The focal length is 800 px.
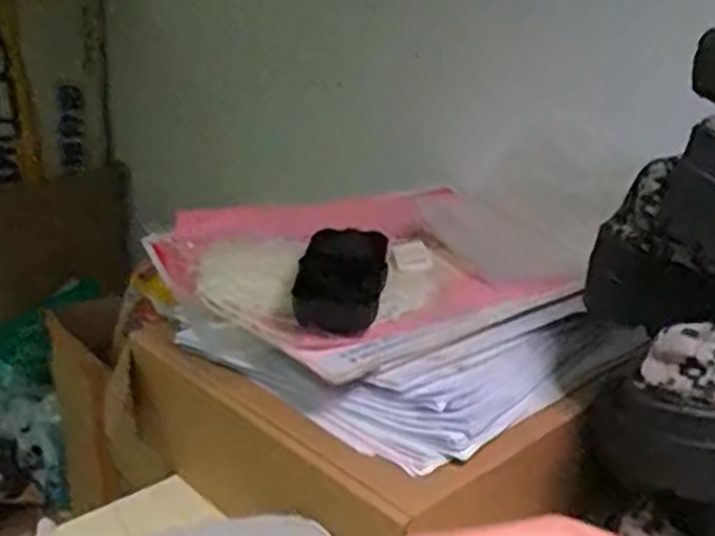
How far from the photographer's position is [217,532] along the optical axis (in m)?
0.394

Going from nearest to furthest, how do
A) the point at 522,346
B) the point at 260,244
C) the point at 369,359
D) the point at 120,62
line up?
the point at 369,359, the point at 522,346, the point at 260,244, the point at 120,62

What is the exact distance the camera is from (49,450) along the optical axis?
0.986m

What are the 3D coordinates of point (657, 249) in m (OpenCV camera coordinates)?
(0.142, -0.009, 0.381)

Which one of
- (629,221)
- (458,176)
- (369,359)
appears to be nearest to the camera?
(629,221)

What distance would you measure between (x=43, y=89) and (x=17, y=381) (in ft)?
1.335

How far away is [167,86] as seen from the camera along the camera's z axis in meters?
1.211

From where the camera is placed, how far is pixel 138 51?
3.731ft

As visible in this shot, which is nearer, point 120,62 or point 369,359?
point 369,359

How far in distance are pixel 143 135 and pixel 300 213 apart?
2.405 feet

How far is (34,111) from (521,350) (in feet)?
2.954

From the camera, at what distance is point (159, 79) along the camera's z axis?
3.886 feet

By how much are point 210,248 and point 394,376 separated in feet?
0.618

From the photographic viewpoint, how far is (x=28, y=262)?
4.382 feet

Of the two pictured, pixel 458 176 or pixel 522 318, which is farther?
pixel 458 176

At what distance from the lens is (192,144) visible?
1.362 m

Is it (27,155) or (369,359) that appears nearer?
(369,359)

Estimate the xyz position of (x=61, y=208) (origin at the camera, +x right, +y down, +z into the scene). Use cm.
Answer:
(-49.7, -10.0, 133.0)

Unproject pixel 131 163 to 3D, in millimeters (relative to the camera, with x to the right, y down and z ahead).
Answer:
(-382, -178, 1345)

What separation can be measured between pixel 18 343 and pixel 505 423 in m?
0.746

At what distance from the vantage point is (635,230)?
39.1cm

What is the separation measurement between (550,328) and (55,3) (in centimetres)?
79.2

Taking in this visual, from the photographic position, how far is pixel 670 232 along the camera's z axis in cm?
36.7
